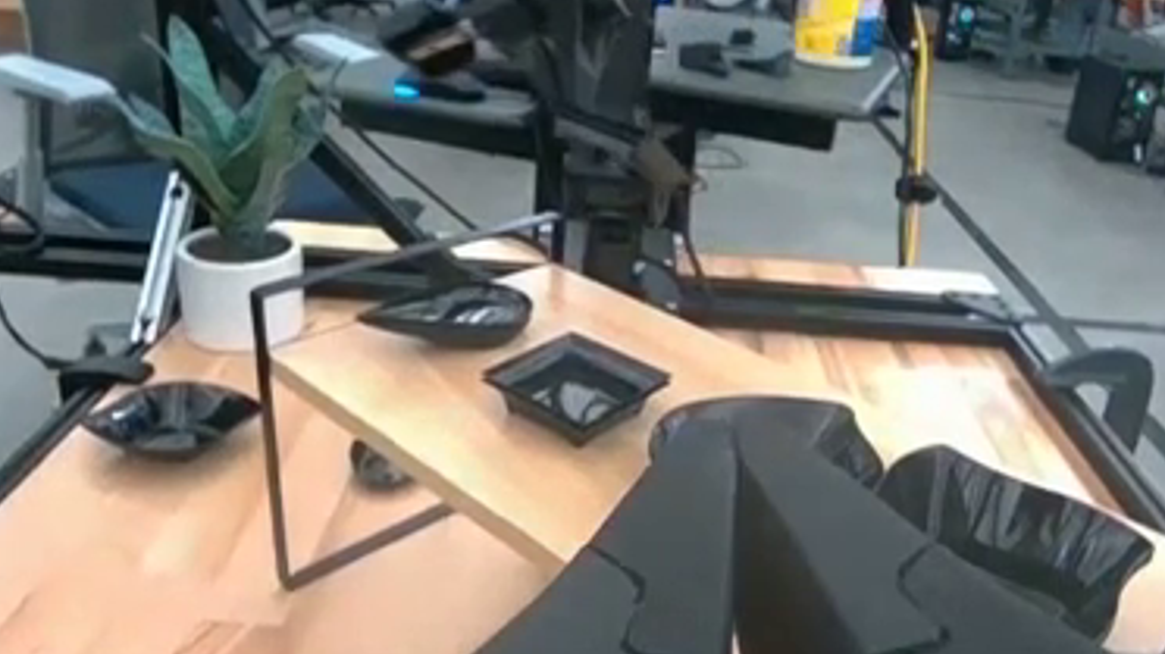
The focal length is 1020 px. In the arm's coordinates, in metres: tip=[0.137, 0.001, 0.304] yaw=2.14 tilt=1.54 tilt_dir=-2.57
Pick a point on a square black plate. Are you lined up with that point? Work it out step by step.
Square black plate: pixel (571, 386)
Where the gripper would land if lowered straight down: below the image
Gap right in the image ~ -0.026 m
Gap up in the image ~ 0.310 m
Image right, in the arm's axes = (cos(yaw), sin(yaw)) = (cos(2.14), sin(2.14)) = (-0.539, 0.842)
Image up, in the arm's axes = (-sin(yaw), cos(yaw)) = (-0.842, -0.539)
Move = gap right * image right + gap up * image up = -0.026 * (-0.539, 0.842) + 0.310 * (-0.842, -0.539) = (-0.247, -0.189) m
Goal = tip + move = (0.137, 0.001) + (-0.247, -0.189) = (-0.110, -0.188) m
Length of the move = sqrt((-0.247)**2 + (-0.189)**2) = 0.311 m
Lined up (within 0.02 m)? 0.311 >= 0.02, so no
